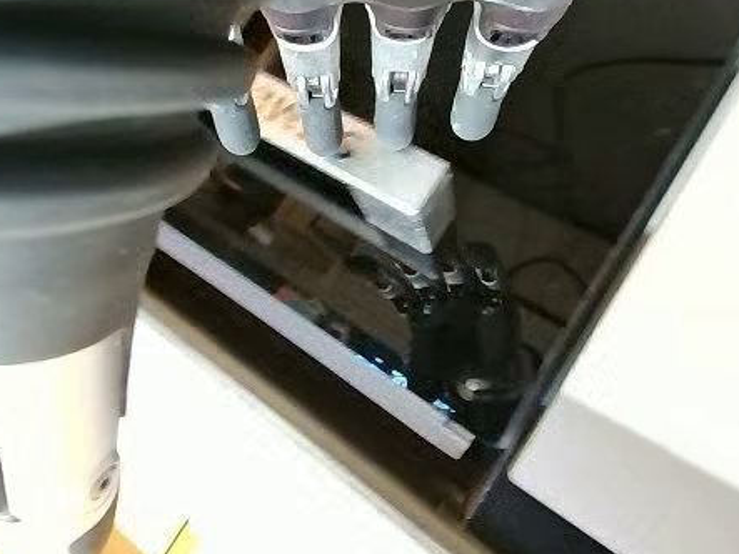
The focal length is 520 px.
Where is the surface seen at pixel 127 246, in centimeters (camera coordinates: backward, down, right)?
(-6.1, -0.4, -2.9)

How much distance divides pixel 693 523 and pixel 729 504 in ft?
0.038

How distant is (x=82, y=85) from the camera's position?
50 millimetres

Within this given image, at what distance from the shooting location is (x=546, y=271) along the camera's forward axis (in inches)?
8.10

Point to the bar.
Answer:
(401,197)

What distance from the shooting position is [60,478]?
0.235 ft

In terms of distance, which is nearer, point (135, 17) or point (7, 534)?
point (135, 17)

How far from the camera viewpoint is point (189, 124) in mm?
61

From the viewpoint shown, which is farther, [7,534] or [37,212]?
[7,534]

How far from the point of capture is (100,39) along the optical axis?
0.165 feet

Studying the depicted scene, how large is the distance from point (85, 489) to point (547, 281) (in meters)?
0.172

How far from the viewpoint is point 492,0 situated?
9.9 cm

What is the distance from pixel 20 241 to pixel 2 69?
1.6 cm

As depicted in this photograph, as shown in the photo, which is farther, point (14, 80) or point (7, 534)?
point (7, 534)

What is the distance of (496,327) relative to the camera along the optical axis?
20.4cm

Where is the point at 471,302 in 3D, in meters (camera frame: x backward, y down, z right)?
(-0.210, 0.010, 0.040)

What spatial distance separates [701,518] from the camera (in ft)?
0.532

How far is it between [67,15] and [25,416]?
0.049 meters
